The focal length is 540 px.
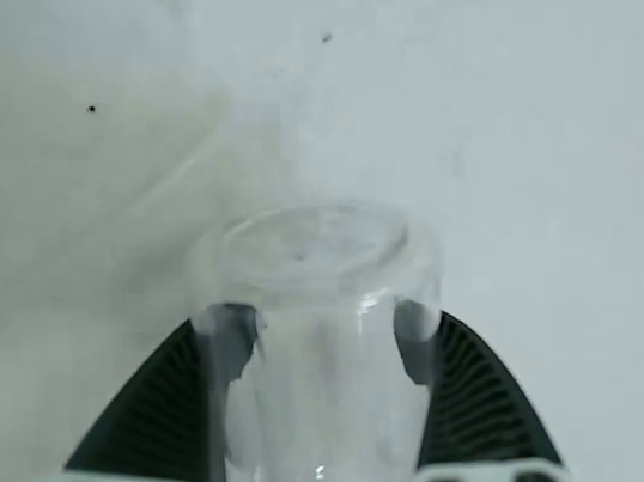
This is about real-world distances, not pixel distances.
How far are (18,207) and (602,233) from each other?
0.167 meters

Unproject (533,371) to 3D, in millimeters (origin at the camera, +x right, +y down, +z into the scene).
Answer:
(70, 43, 175)

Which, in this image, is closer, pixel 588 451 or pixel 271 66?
pixel 271 66

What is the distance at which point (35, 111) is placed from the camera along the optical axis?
0.403ft

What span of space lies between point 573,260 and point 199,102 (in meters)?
0.124

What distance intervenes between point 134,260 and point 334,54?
0.237 feet

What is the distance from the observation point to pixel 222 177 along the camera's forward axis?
13.8 cm

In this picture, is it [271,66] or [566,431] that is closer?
[271,66]

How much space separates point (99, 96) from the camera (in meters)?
0.126

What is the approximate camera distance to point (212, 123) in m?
0.135

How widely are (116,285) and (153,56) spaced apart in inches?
2.17

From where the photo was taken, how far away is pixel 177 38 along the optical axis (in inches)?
5.06

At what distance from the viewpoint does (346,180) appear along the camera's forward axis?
0.146 metres

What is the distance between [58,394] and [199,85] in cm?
8.4

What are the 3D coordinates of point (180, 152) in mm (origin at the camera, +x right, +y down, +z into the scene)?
(-34, -22, 134)

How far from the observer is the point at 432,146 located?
15.1 cm

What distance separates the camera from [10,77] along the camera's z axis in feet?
0.391

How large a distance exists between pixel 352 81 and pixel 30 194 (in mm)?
82

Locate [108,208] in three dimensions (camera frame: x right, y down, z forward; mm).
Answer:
(-51, -8, 132)

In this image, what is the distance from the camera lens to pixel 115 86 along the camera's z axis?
127 millimetres

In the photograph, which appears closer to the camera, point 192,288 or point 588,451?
point 192,288
